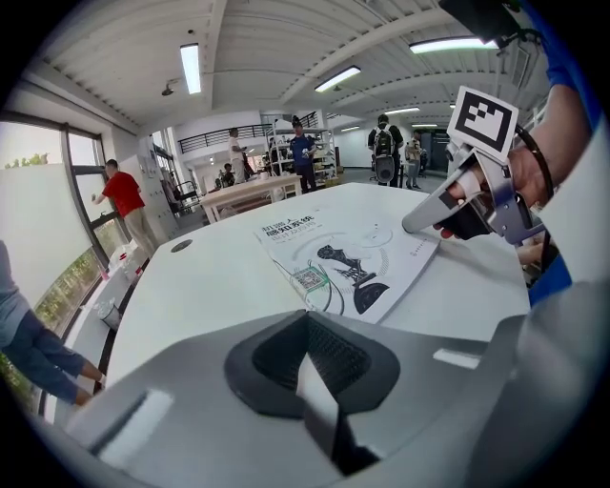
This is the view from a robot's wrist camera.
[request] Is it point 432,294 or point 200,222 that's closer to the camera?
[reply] point 432,294
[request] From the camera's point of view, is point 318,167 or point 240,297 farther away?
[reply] point 318,167
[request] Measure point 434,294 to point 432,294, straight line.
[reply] 0.2 centimetres
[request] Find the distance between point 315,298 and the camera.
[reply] 12.1 centimetres
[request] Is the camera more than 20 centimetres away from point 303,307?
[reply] no
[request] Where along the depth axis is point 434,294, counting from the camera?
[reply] 10.1 centimetres
